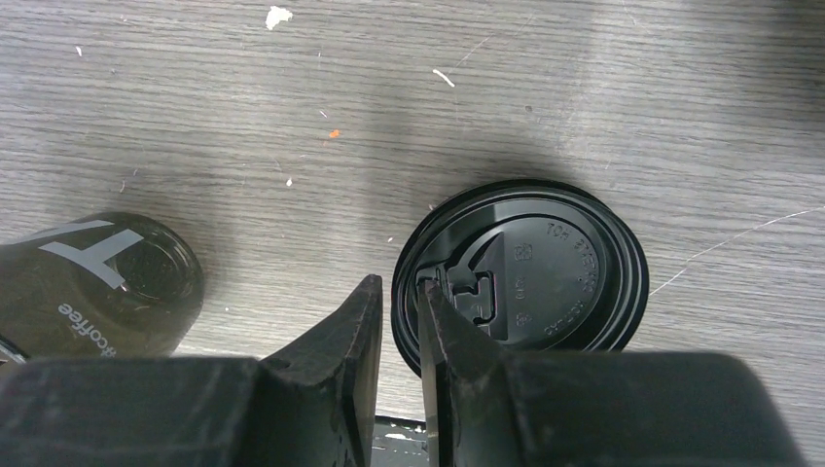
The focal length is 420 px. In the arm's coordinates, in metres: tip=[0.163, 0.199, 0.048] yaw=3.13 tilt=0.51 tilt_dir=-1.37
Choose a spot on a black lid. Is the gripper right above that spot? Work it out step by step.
Black lid: pixel (531, 255)
Where the gripper would land: (401, 280)
Gap right in the image ≈ 0.048 m
Gap up in the image ≈ 0.008 m
Image right, in the arm's axes = (cos(yaw), sin(yaw)) = (cos(3.13), sin(3.13)) = (-1.000, 0.012)
Image up, in the arm's axes = (-sin(yaw), cos(yaw)) = (-0.012, -1.000)
Move = gap right × image right + gap up × image up = 0.048 × (-1.000, 0.012) + 0.008 × (-0.012, -1.000) = (-0.048, -0.007) m
New position = tip + move = (0.163, 0.199) + (-0.048, -0.007) = (0.115, 0.192) m
Length of the move = √((-0.048)² + (-0.007)²) = 0.049 m
Lined up (within 0.02 m)? 0.049 ≥ 0.02, so no
